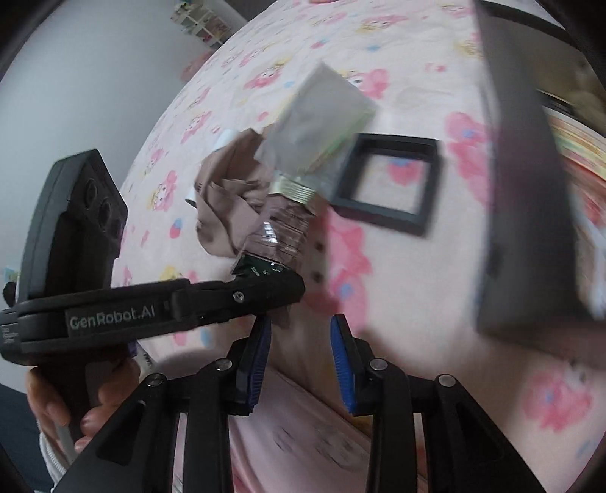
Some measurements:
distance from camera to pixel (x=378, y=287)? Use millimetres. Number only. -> 142
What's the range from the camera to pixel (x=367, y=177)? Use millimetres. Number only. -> 164
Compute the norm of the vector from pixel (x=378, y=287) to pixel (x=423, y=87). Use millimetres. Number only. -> 194
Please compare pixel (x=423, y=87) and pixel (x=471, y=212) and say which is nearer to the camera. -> pixel (x=471, y=212)
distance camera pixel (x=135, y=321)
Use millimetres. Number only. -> 69
